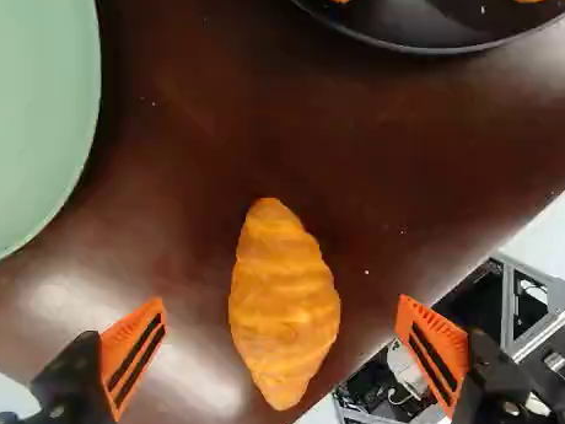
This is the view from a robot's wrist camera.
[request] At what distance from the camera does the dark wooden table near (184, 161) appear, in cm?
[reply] Around 17.7 centimetres.
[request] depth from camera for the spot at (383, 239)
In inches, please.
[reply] Its depth is about 7.7 inches.
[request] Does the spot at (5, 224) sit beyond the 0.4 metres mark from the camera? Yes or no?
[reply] no
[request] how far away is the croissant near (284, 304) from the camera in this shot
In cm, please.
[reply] Depth: 15.4 centimetres.
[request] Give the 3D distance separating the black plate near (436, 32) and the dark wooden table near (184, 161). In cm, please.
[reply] Roughly 15.3 centimetres in a straight line.
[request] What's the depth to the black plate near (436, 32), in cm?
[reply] Close to 16.5 centimetres.
